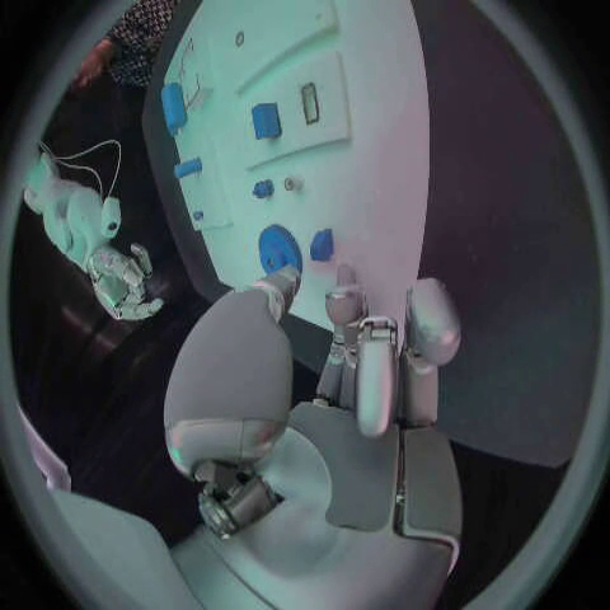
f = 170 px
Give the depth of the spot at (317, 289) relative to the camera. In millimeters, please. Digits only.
192
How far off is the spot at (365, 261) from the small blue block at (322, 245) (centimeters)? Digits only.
3.8
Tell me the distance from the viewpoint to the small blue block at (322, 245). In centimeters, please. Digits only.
13.6
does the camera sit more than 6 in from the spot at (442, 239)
No.
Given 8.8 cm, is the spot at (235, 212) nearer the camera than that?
No.
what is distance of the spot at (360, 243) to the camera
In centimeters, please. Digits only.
13.4
